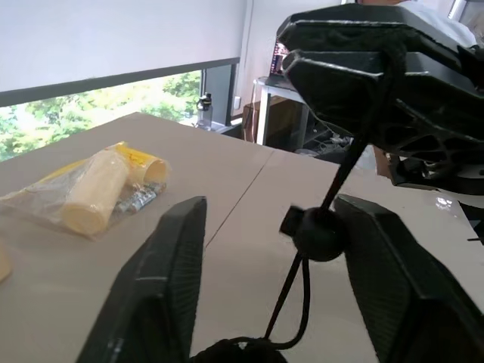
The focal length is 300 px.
The yellow roll at pixel (91, 200) has a width of 2.1 inches.
When the white shirt at pixel (434, 19) and the yellow roll at pixel (91, 200) are compared by distance to the camera, the closer is the white shirt.
